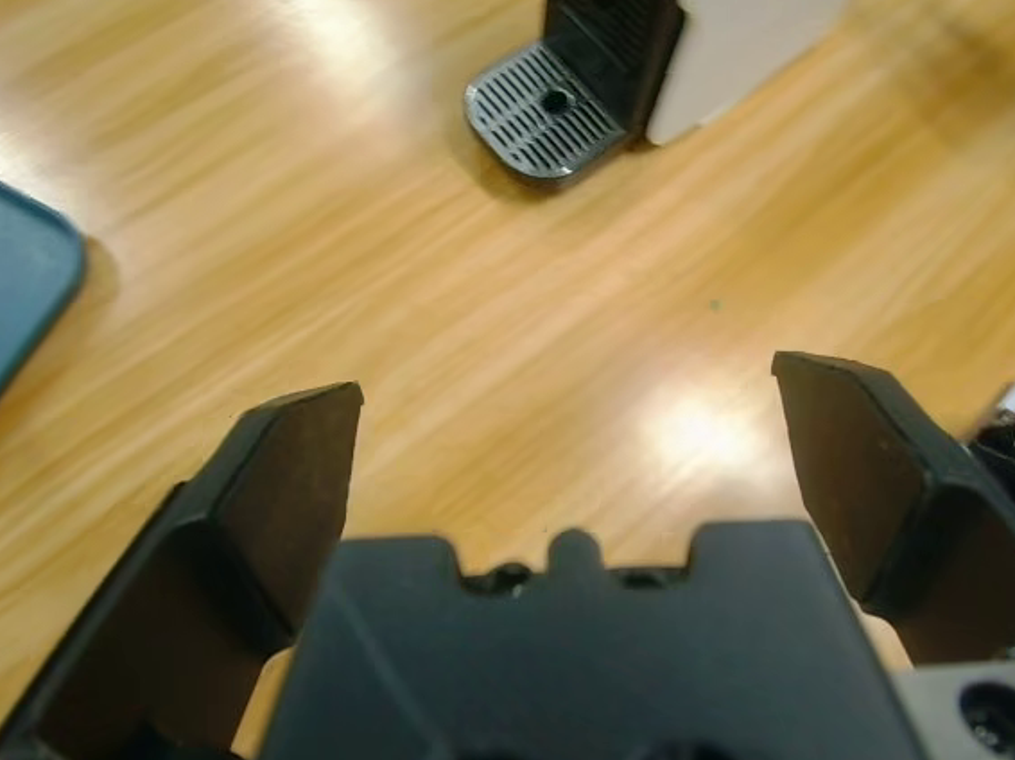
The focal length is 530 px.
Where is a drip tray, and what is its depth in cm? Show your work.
Position in the image: (533, 112)
Edge pixels: (493, 68), (585, 169)
Span in the image = √((585 − 493)² + (169 − 68)²) = 137 px
Actual span ≈ 8.5 cm
Distance from the camera = focal length × actual span / span in the image = 530 × 8.5 / 137 = 32.9 cm
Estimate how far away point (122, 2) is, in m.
0.335
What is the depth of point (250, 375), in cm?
29.7
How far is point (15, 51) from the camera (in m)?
0.320
